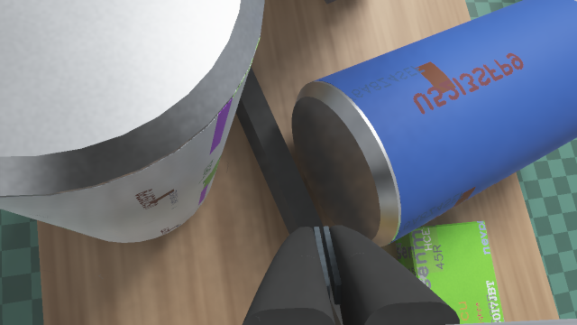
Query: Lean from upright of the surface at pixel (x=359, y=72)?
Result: 39°
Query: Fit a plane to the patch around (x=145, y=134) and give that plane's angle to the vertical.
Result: 45°
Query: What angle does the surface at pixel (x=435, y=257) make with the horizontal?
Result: 0°
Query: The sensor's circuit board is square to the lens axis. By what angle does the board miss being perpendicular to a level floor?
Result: 71°
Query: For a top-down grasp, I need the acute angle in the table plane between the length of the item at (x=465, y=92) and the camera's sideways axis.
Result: 27°
